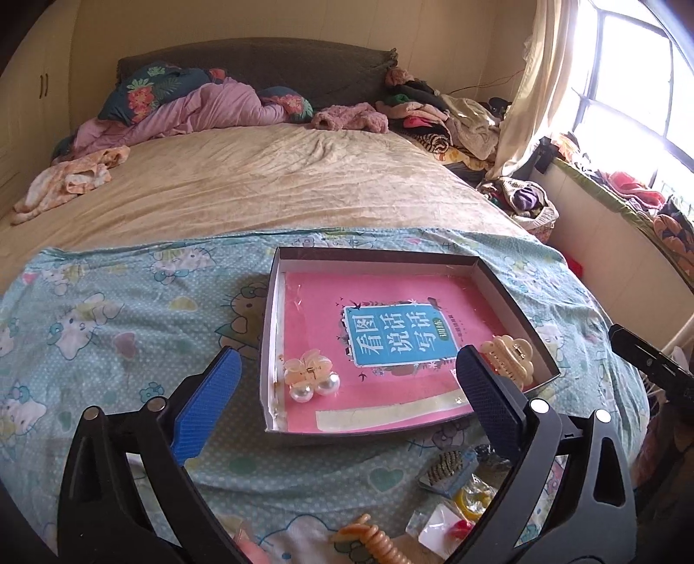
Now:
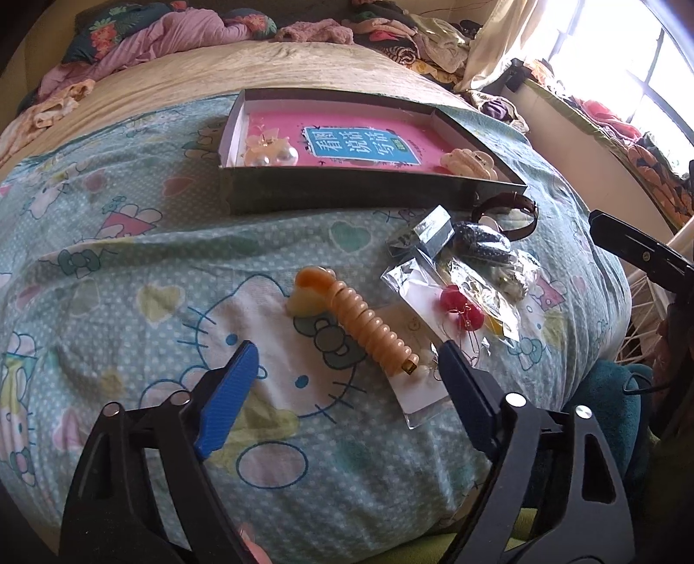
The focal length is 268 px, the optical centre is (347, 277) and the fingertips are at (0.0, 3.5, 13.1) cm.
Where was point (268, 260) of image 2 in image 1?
[314, 502]
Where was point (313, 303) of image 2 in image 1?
[351, 538]
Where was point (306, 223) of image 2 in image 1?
[347, 475]
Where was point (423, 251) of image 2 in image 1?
[445, 497]
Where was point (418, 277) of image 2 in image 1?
[437, 518]
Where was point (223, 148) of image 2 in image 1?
[262, 380]
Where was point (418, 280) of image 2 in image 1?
[437, 523]
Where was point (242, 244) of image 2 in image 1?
[291, 494]
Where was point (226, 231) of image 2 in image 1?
[277, 484]
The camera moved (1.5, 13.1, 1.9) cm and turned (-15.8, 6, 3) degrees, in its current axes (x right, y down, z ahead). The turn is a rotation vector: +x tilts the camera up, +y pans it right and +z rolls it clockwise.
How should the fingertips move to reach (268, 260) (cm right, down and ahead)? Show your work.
Same point in image 1: (314, 502)
Lens distortion: too large to triangulate
Estimated depth ≈ 16.0 cm
Right of the camera ≈ -4.9 cm
Down from the camera ≈ -1.0 cm
Offset = (right, down, depth) − fingertips = (-4.9, -1.0, 16.0) − (0.0, 3.5, 13.1) = (-4.9, -4.5, 2.9) cm
If I closed now, would that point be between the fingertips? no
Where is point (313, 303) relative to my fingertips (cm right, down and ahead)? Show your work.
Same point in image 1: (351, 538)
Lens distortion: too large to triangulate
Estimated depth ≈ 14.5 cm
Right of the camera = (x − centre x) × depth / focal length = (313 − 347) × 14.5 / 268 = -1.8 cm
Down from the camera = (y − centre y) × depth / focal length = (303 − 277) × 14.5 / 268 = 1.4 cm
Offset = (right, down, depth) − fingertips = (-1.8, 1.4, 14.5) − (0.0, 3.5, 13.1) = (-1.8, -2.1, 1.4) cm
If I closed now, would that point be between the fingertips? no
